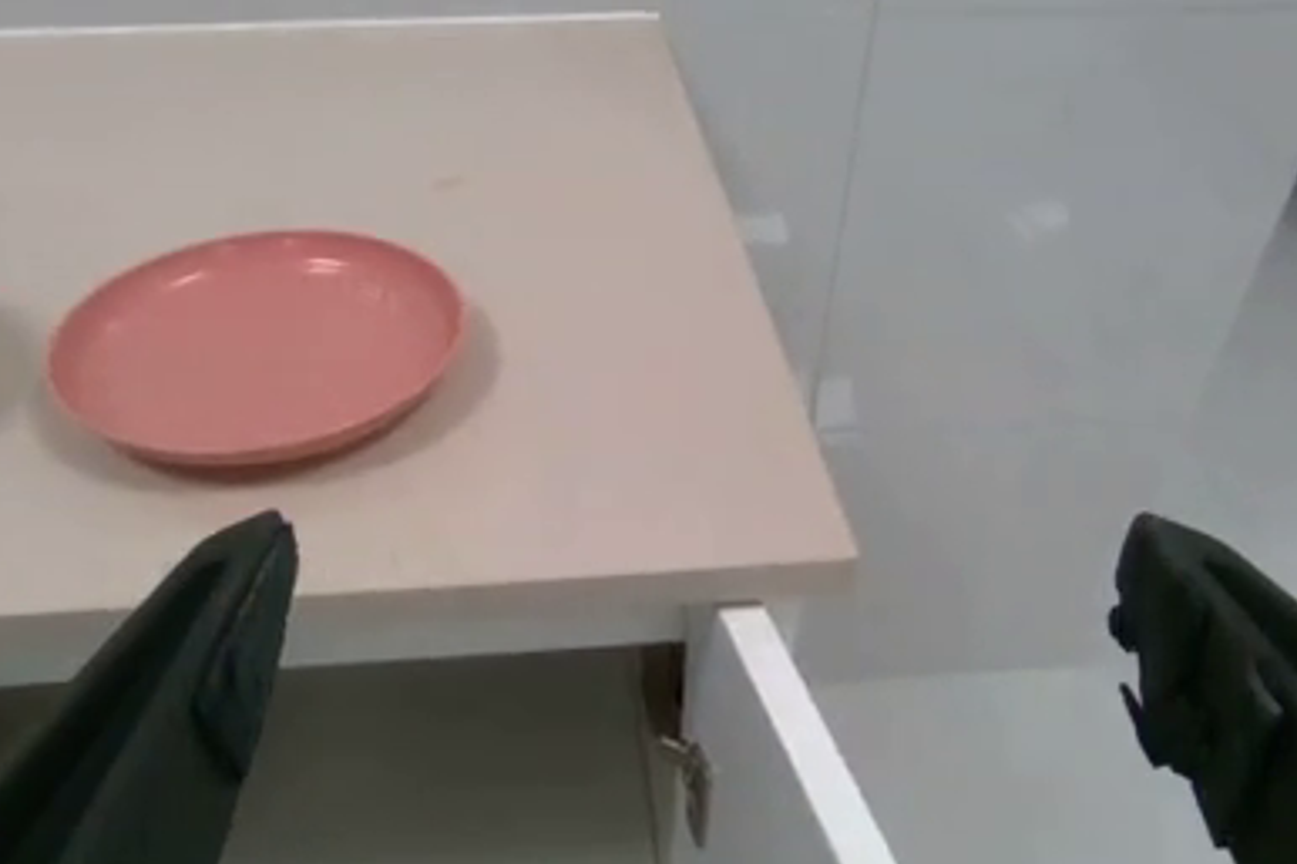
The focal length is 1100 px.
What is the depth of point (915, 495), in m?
1.208
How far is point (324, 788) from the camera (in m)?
0.730
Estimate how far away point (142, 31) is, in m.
0.769
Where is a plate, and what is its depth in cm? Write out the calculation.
Pixel: (253, 341)
Endpoints: (47, 363), (464, 342)
Apparent size = sqrt((464 - 47)**2 + (363 - 342)**2) = 418 px
Real size ~ 16.7 cm
Distance = focal length * real size / apparent size = 1100 * 16.7 / 418 = 43.9 cm
